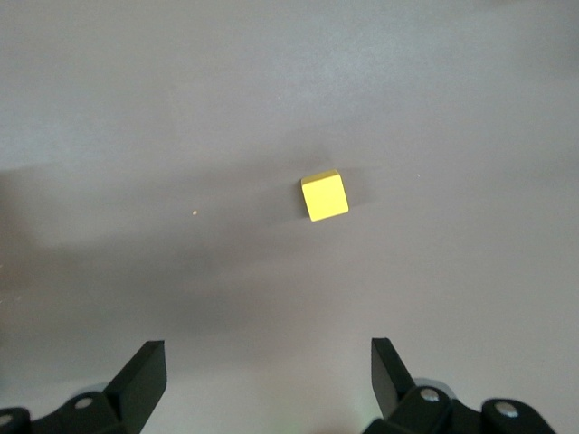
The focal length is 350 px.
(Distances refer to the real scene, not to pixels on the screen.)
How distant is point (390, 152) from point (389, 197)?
0.06 m

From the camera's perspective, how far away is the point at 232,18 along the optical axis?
42.4cm

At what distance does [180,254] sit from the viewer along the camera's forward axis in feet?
1.71

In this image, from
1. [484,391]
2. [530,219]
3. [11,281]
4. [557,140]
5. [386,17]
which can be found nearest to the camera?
[386,17]

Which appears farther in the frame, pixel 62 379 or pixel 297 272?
pixel 62 379

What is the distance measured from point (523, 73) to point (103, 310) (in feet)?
2.25

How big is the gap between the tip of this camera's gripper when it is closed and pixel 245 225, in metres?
0.35

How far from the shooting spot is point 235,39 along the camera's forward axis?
43.1 centimetres

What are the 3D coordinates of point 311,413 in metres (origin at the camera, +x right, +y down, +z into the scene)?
(0.035, 0.341, 0.607)

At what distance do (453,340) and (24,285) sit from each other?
681mm

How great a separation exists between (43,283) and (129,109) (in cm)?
31.0

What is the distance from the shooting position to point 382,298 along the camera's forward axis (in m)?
0.54

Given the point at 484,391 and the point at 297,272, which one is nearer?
the point at 297,272

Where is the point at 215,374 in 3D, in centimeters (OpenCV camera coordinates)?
(-12.8, 26.3, 58.5)

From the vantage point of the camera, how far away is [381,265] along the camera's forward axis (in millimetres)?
519

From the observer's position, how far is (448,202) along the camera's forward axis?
48.8cm

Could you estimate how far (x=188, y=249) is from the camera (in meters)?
0.52

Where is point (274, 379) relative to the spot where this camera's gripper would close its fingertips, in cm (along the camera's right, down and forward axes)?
(-1.8, 21.1, 42.2)

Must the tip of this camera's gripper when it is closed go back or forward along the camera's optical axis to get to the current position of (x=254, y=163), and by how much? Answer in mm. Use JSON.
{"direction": "forward", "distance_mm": 314}

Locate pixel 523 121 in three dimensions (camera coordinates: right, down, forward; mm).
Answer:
(303, -127, 453)

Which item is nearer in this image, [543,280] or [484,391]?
[543,280]

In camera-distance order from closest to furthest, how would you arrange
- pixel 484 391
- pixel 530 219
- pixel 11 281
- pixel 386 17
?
pixel 386 17, pixel 530 219, pixel 11 281, pixel 484 391

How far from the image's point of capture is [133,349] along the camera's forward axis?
57.2 cm

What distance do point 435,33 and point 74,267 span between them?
59.9 cm

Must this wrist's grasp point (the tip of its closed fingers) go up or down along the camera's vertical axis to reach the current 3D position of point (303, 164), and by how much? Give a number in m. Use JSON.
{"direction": "up", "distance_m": 0.134}

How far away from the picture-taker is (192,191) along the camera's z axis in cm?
49.1

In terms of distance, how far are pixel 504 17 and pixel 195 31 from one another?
1.230ft
